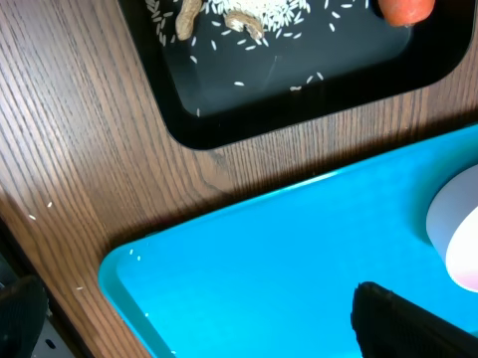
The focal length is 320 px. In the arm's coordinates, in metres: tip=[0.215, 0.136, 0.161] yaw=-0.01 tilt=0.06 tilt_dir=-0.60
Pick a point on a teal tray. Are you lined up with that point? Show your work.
Teal tray: at (231, 286)
Spot straight below the gripper: (189, 123)
Error right in the image ~ 0.042 m
Error up in the image ~ -0.178 m
Image right, in the arm's axes = (cos(yaw), sin(yaw)) = (cos(-0.01), sin(-0.01)) = (1.000, -0.010)
Image up, in the arm's axes = (-sin(yaw), cos(yaw)) = (0.010, 1.000)
Move = error right * image right + error up * image up = 0.042 * (1.000, -0.010) + (-0.178) * (0.010, 1.000) = (0.040, -0.178) m
Goal = tip + move = (0.215, 0.136) + (0.040, -0.178) = (0.255, -0.042) m
Length of the move = sqrt(0.040**2 + (-0.178)**2) = 0.182 m
Lined up (within 0.02 m)? 0.182 >= 0.02, so no
